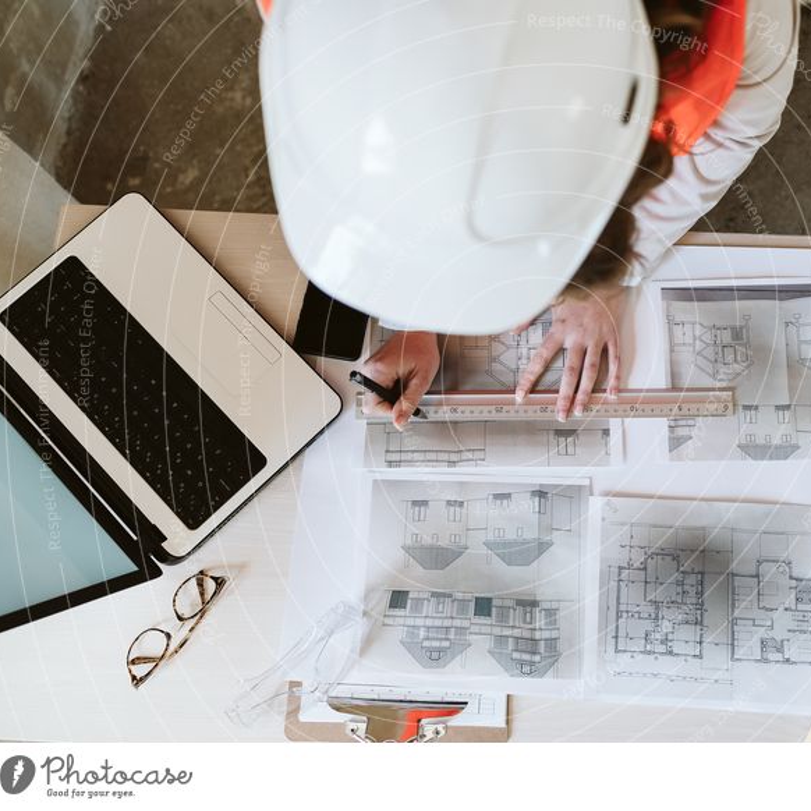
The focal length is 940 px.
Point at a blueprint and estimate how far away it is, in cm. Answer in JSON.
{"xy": [728, 601], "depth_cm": 99.4}
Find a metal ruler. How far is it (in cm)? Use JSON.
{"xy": [548, 406], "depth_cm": 102.4}
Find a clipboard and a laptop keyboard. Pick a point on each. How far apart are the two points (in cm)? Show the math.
Clipboard: pixel (385, 723), depth ≈ 97.6 cm
Laptop keyboard: pixel (134, 390), depth ≈ 99.0 cm
Difference across the image ≈ 43.7 cm
Depth difference = 99.0 − 97.6 = 1.4 cm
Straight-line distance = √(difference across the image² + depth difference²) = √(43.7² + 1.4²) = 43.7 cm
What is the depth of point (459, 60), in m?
0.507
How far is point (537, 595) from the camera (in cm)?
99.4
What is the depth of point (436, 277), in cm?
57.6
